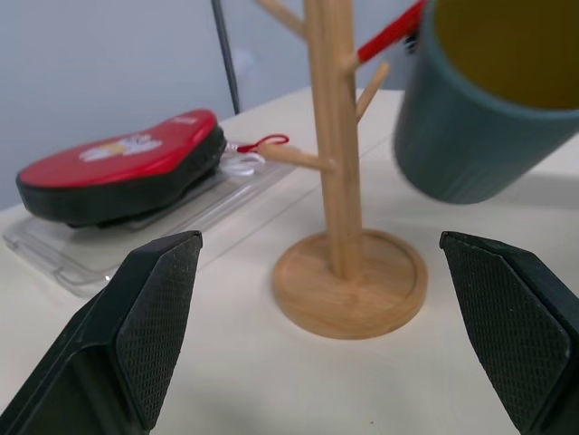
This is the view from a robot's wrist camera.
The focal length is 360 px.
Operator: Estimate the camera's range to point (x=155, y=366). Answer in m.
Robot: Roughly 0.069 m
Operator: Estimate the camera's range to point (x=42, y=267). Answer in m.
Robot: Roughly 0.394 m
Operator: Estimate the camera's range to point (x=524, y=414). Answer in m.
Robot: Roughly 0.067 m
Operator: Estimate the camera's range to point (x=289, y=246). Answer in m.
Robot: Roughly 0.331 m
